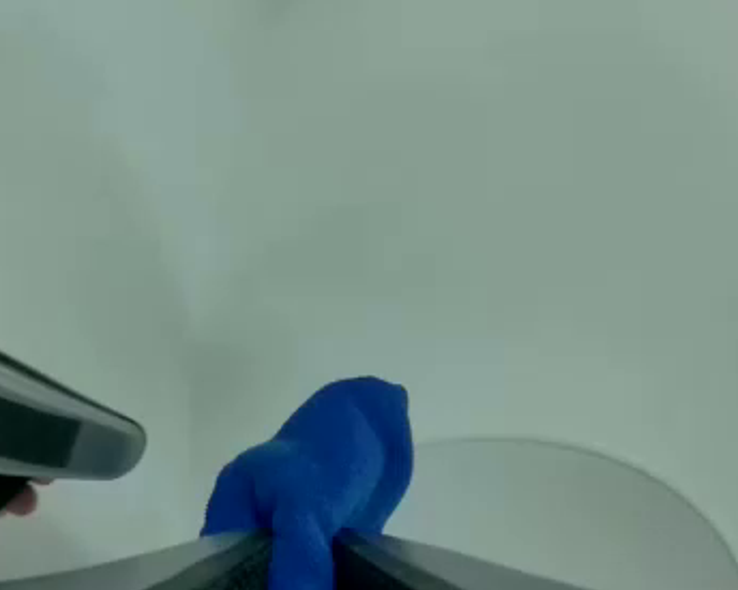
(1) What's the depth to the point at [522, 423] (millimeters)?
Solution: 385 millimeters from the camera.
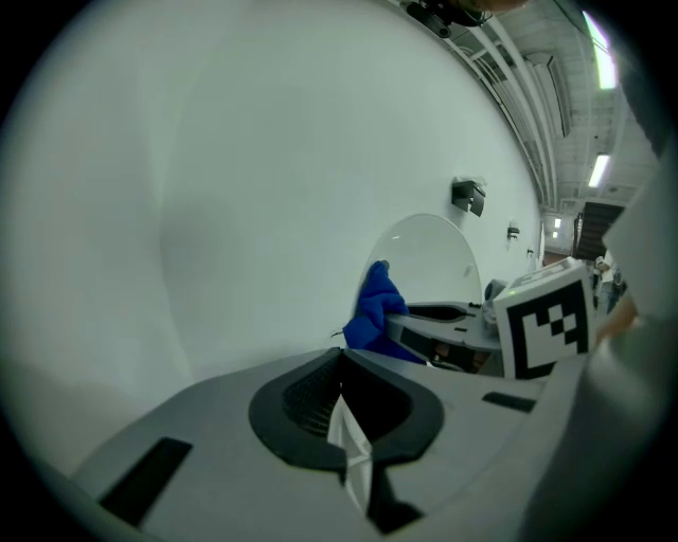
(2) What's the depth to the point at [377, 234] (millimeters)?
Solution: 514 millimeters from the camera.
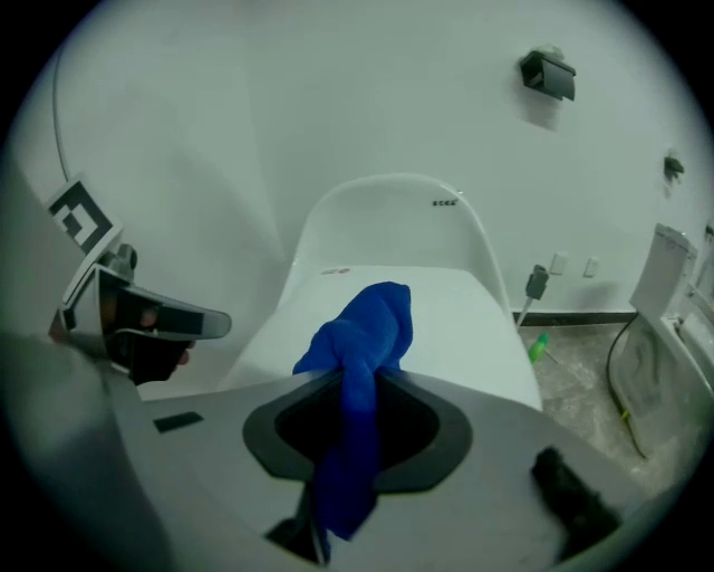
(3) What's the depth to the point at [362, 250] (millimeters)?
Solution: 353 millimeters from the camera.
